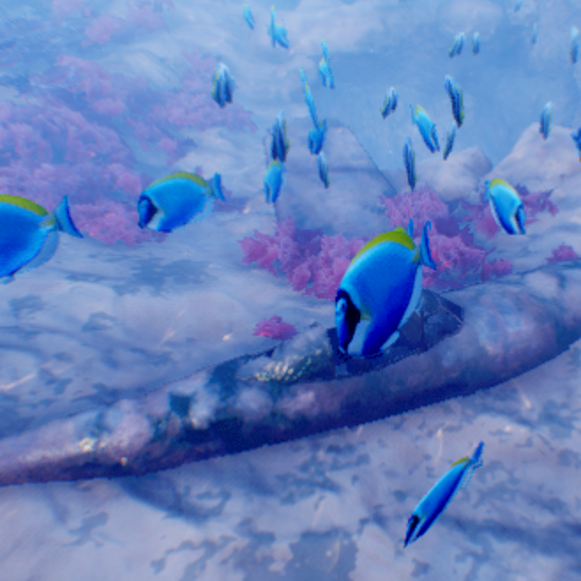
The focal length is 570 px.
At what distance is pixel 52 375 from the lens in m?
6.51

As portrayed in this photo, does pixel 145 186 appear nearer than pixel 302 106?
Yes

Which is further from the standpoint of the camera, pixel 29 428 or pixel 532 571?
pixel 29 428

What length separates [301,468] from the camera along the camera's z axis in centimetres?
562

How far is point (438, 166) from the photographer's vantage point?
10.6m

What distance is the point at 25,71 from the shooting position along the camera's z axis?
15161mm

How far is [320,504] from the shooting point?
17.3 ft

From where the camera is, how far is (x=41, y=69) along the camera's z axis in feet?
50.6

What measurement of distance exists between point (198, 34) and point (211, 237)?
37.2ft

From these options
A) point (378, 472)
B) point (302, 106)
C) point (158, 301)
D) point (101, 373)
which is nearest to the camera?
point (378, 472)

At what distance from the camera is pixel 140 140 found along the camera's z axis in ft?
46.6

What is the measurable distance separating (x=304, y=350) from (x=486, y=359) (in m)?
2.21

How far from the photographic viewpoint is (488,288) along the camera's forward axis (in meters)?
6.71

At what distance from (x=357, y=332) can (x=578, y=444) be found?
183 inches

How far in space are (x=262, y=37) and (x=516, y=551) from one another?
1828 cm

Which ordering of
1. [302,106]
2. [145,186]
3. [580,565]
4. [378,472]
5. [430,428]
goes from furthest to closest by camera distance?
[302,106] → [145,186] → [430,428] → [378,472] → [580,565]

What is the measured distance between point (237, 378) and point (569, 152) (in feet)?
24.2

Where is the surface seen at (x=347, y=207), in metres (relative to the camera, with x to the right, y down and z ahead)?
(1.04, -1.43, 9.75)

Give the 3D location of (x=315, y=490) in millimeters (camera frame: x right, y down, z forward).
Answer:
(272, 1899, 5412)

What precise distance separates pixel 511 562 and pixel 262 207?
887 cm

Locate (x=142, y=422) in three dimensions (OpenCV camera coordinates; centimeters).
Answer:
(-129, 121, 548)

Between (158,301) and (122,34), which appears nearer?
(158,301)

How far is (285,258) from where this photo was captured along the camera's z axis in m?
8.58
